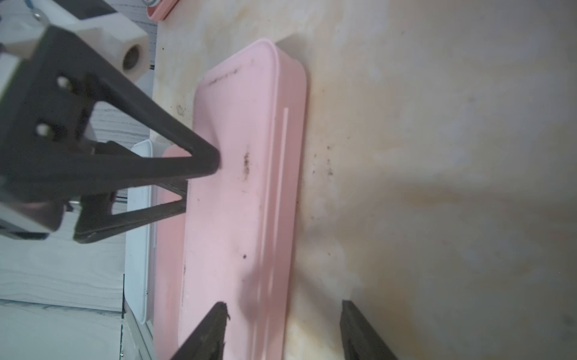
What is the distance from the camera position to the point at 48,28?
2.79 inches

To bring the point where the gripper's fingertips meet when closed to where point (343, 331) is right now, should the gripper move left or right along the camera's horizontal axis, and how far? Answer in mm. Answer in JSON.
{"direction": "right", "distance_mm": 25}

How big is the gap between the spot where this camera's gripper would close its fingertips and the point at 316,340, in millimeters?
34

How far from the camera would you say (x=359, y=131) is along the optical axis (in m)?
0.094

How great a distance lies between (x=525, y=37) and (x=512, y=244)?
59 millimetres

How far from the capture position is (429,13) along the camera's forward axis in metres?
0.077

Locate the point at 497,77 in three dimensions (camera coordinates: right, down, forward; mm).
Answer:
(68, -33, 65)

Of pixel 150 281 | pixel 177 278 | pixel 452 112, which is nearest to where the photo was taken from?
pixel 452 112

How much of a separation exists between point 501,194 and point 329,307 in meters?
0.082

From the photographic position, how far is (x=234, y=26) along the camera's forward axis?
6.59 inches

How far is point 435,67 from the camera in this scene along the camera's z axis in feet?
0.249

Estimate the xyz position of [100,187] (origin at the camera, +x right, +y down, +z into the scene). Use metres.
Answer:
(-0.079, 0.000, 0.086)

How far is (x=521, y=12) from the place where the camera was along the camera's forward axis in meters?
0.062

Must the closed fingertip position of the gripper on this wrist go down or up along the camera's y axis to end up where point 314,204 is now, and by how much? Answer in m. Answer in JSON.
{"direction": "up", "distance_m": 0.042}

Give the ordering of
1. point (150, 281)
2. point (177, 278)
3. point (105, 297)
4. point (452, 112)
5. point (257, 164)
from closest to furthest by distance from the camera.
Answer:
1. point (452, 112)
2. point (257, 164)
3. point (177, 278)
4. point (150, 281)
5. point (105, 297)

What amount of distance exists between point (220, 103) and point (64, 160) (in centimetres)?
7.5

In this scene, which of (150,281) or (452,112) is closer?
(452,112)

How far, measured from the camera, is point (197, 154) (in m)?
0.111

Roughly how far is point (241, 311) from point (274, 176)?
0.067 m

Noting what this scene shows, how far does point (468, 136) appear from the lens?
0.069 m

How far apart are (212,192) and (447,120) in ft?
0.395

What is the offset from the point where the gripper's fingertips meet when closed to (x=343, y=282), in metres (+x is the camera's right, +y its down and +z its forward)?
(0.028, -0.007, 0.004)

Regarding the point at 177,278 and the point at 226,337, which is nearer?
the point at 226,337

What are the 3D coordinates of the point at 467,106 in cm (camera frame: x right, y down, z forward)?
(6.3, -2.6, 7.0)

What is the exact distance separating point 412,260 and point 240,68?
4.68 inches

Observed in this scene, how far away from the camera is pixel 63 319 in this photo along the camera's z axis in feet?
1.123

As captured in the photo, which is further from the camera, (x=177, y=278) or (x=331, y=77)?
(x=177, y=278)
